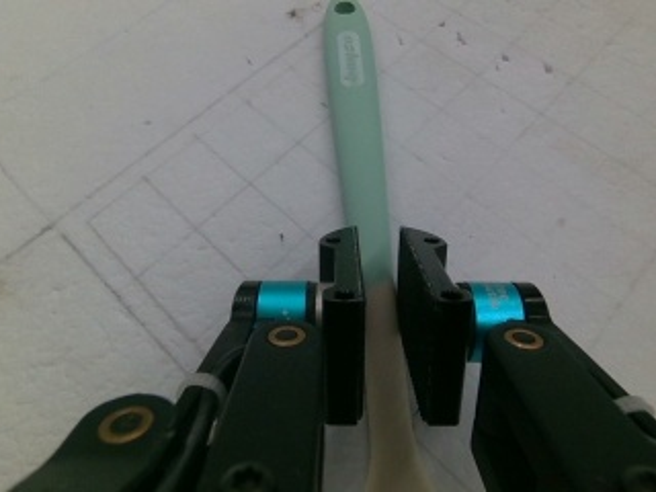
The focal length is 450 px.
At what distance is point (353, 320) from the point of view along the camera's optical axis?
74mm

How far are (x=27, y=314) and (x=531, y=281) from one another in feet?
0.419

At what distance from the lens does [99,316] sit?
0.111 metres

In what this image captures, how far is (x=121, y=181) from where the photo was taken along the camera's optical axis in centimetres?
12.9

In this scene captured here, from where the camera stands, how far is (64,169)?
0.131m

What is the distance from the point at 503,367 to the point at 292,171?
8.4 cm

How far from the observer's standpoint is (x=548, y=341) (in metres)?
0.067

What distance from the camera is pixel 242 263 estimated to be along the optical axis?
0.384ft

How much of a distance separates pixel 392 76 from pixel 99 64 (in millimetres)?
97

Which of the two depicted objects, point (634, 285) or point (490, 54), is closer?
point (634, 285)

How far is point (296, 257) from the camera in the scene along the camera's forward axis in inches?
4.61

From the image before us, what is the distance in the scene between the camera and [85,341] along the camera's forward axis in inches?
4.29

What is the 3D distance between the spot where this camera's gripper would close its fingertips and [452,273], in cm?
2.0

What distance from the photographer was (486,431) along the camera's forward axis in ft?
0.233

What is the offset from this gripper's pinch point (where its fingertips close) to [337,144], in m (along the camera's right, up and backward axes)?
(-0.009, 0.038, -0.018)

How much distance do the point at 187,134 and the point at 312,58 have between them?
1.91 inches

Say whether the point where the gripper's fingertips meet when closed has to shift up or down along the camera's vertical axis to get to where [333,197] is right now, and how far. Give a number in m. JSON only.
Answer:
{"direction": "up", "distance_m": 0.021}

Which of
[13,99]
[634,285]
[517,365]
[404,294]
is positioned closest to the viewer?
[517,365]

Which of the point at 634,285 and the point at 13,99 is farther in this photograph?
the point at 13,99

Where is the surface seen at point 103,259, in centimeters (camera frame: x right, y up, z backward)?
(-5.9, -0.4, -11.8)

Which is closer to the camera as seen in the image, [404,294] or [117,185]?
[404,294]

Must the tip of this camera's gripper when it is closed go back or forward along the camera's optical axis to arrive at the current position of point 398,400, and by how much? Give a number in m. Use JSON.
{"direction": "back", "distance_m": 0.026}

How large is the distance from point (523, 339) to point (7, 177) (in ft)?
0.467

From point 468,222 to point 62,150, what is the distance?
0.120 meters

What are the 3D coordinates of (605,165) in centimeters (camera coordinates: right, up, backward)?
(8.1, 2.4, -12.7)

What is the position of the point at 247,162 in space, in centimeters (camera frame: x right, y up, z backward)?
(-2.4, 2.4, -13.0)

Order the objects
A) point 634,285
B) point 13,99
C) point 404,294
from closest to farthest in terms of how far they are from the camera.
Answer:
point 404,294 < point 634,285 < point 13,99
